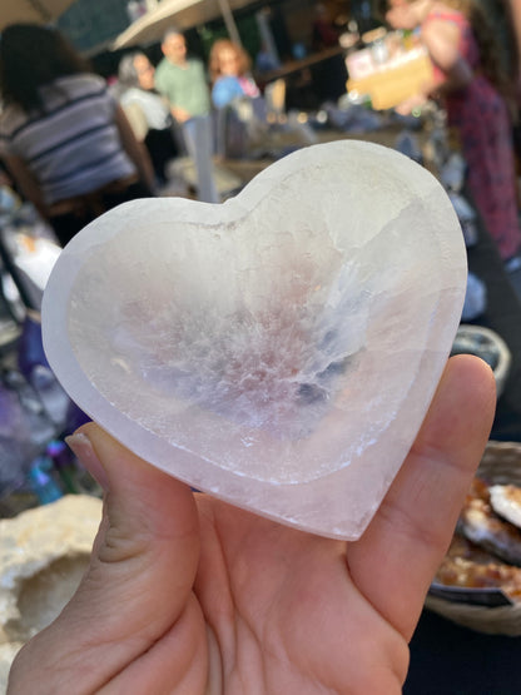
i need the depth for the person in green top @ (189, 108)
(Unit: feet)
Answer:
15.9 ft
